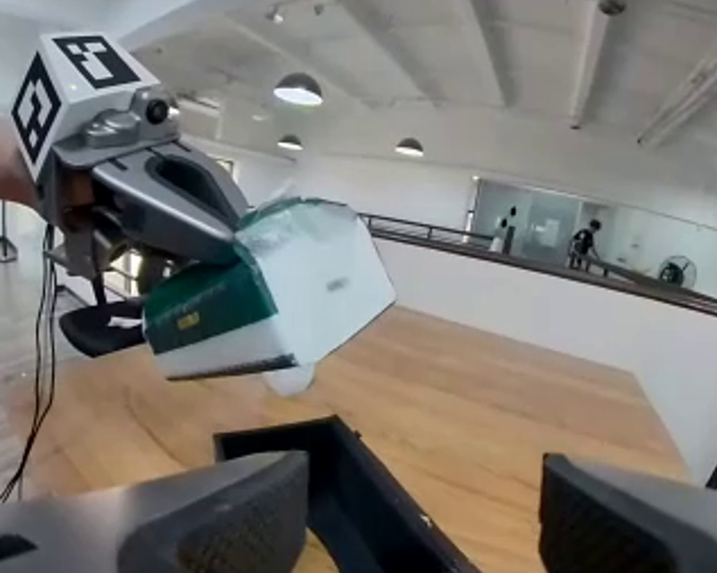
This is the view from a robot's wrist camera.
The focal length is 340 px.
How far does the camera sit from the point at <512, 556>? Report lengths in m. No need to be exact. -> It's roughly 0.28 m from the lens.
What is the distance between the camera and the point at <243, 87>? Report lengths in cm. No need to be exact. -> It's about 579 cm away.
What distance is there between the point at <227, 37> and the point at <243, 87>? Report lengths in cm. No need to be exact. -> 158 cm or so.
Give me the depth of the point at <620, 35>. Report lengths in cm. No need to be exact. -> It's 258 cm away.
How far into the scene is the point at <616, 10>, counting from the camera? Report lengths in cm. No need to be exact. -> Close to 166 cm.
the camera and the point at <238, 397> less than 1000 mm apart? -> Yes.
